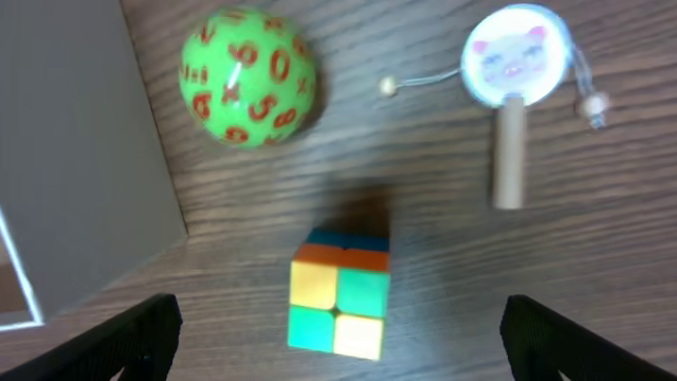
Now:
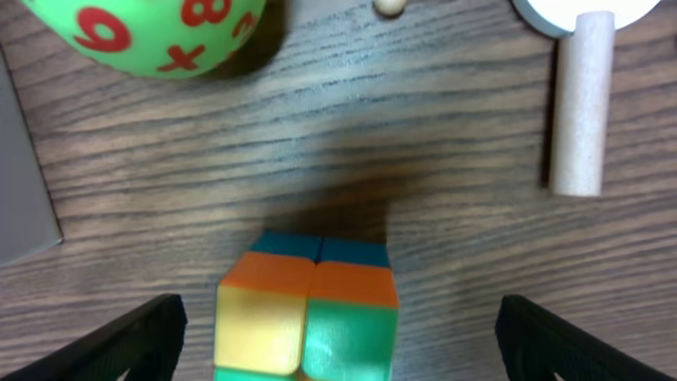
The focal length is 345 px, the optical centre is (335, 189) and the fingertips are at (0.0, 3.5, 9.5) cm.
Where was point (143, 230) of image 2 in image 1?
[236, 229]
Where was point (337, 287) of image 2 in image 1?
[354, 262]
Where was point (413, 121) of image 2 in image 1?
[405, 160]
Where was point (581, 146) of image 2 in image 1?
[506, 178]
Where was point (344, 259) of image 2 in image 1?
[360, 247]
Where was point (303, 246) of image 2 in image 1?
[337, 239]
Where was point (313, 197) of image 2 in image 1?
[342, 208]
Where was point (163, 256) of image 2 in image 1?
[249, 246]
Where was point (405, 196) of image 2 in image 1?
[401, 207]
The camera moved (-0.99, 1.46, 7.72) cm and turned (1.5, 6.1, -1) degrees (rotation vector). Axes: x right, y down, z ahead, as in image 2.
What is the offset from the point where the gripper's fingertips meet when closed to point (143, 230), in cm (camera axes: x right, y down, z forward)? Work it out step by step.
Same point in image 1: (236, 229)
Lens distortion: small
With the camera's turn undone = (236, 229) rotated by (-1.5, -6.1, 1) degrees = (194, 238)
Disparity in x = 194 − 143 = 51 px
Pixels from centre = 194 − 335 = -141 px
Depth = (focal length × move right − pixels from centre × move ahead) ÷ disparity = (345 × (-0.99) − (-141) × 7.72) ÷ 51 = (-341.55 − (-1088.52)) ÷ 51 = 746.97 ÷ 51 = 14.6 cm
Right of the camera = (x − centre x) × depth ÷ focal length = (143 − 335) × 14.6 ÷ 345 = -8.1 cm
Down from the camera = (y − centre y) × depth ÷ focal length = (230 − 189) × 14.6 ÷ 345 = 1.7 cm
Offset = (right, down, depth) − fingertips = (-8.1, 1.7, 14.6) − (0.0, 3.5, 9.5) = (-8.1, -1.8, 5.1) cm
Would closing now pinch that exact spot? no
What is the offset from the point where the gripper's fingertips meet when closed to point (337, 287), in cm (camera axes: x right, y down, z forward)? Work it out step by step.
Same point in image 1: (354, 262)
Lens distortion: small
With the camera's turn undone = (354, 262) rotated by (-1.5, -6.1, 1) degrees = (316, 272)
Disparity in x = 316 − 337 = -21 px
Pixels from centre = 316 − 335 = -19 px
Depth = (focal length × move right − pixels from centre × move ahead) ÷ disparity = (345 × (-0.99) − (-19) × 7.72) ÷ (-21) = (-341.55 − (-146.68)) ÷ (-21) = -194.87 ÷ (-21) = 9.3 cm
Right of the camera = (x − centre x) × depth ÷ focal length = (337 − 335) × 9.3 ÷ 345 = 0.1 cm
Down from the camera = (y − centre y) × depth ÷ focal length = (287 − 189) × 9.3 ÷ 345 = 2.6 cm
Offset = (right, down, depth) − fingertips = (0.1, 2.6, 9.3) − (0.0, 3.5, 9.5) = (0.1, -0.9, -0.2) cm
Would closing now pinch that exact spot? yes
